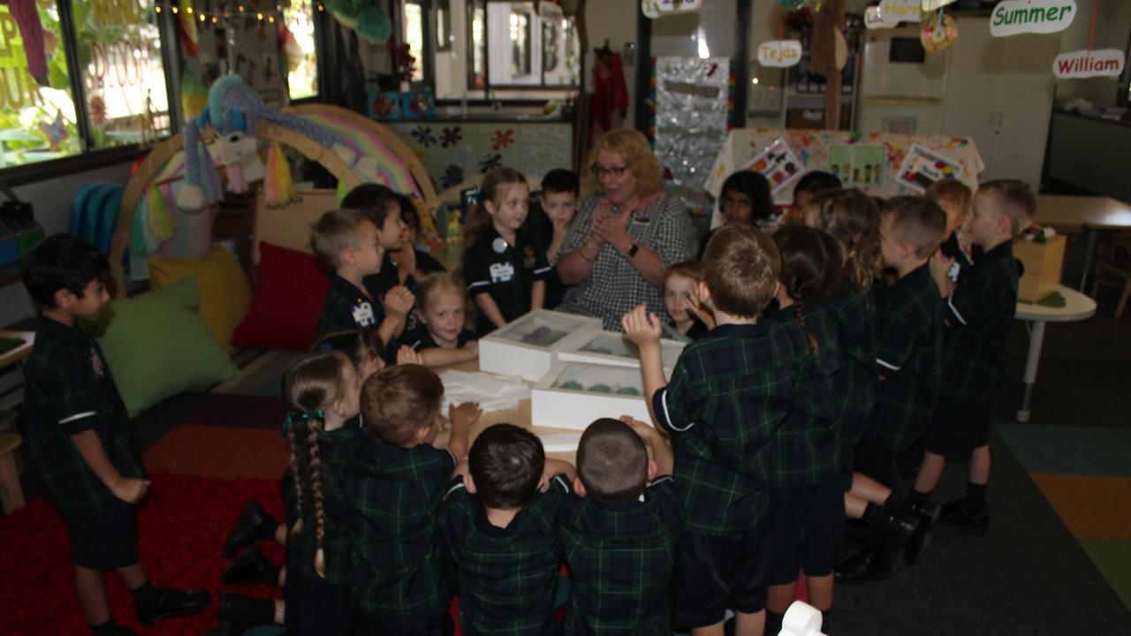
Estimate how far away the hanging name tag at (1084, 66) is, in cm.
344.3
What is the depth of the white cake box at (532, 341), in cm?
262.1
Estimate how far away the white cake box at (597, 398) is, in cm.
225.0
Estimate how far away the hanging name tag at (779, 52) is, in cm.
448.0
